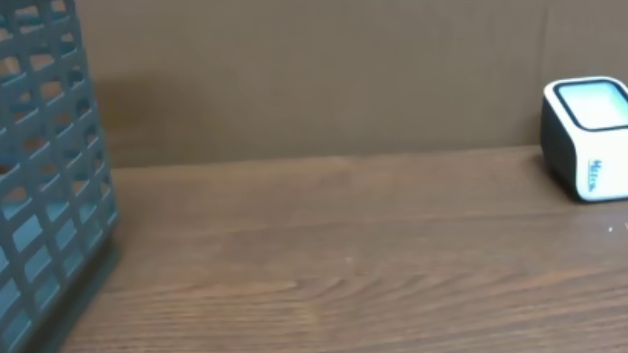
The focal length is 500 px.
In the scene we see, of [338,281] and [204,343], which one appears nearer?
[204,343]

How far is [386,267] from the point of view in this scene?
40.8cm

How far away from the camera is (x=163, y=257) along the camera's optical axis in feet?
1.535

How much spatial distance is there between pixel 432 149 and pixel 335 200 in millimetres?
175

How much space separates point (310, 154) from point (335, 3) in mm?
187

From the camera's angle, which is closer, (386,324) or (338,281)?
(386,324)

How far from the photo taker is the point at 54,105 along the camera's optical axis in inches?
14.46

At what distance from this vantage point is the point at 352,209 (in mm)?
505

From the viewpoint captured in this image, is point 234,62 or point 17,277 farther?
point 234,62

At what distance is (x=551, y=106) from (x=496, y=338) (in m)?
0.272

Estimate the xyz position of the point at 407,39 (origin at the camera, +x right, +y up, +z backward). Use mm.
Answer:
(109, 157, -578)

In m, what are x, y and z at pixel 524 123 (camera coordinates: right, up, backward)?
(0.259, 0.066, -0.595)

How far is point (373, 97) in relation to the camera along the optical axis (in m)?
0.614

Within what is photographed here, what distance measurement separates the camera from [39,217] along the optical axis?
1.118 feet

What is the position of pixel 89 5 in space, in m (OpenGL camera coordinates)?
(-0.257, 0.197, -0.628)

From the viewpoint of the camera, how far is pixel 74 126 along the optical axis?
15.50 inches

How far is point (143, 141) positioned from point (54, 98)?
1.078ft

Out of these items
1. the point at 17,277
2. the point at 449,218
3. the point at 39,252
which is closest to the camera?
the point at 17,277

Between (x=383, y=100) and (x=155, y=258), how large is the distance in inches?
12.55

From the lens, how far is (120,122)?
68.8 centimetres

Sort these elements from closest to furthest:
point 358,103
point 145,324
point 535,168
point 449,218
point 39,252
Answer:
point 39,252, point 145,324, point 449,218, point 535,168, point 358,103

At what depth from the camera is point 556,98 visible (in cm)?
49.2

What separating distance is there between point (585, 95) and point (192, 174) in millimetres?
455
